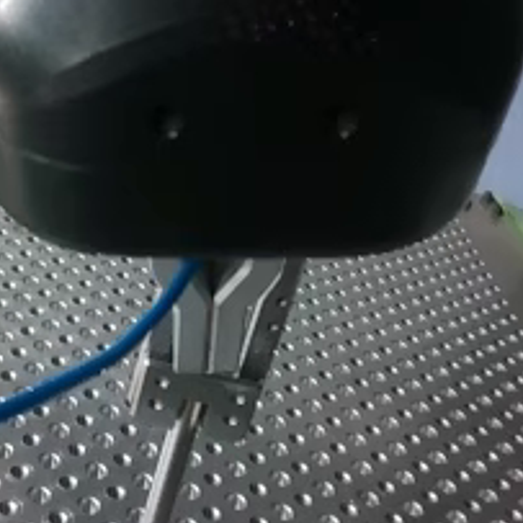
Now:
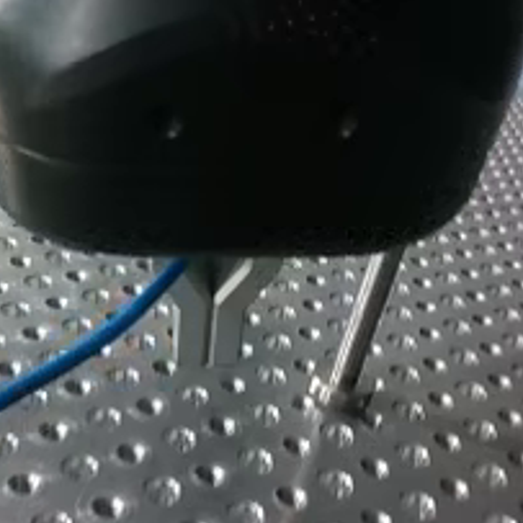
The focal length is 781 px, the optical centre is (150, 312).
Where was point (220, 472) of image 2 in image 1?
out of view
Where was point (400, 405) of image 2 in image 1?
out of view
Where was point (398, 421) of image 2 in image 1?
out of view
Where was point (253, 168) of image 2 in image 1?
on the gripper
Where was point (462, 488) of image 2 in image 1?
out of view
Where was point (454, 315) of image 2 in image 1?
[238, 522]
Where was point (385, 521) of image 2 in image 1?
out of view
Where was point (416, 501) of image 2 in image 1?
out of view
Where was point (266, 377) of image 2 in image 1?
out of view
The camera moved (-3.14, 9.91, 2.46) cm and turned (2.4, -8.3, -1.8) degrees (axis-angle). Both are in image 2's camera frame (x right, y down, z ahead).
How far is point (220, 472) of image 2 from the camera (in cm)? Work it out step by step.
Match in image 1: out of view, so can't triangulate
Depth ≈ 19.0 cm
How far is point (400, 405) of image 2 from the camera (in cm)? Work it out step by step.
Match in image 1: out of view, so can't triangulate
Depth ≈ 22.8 cm
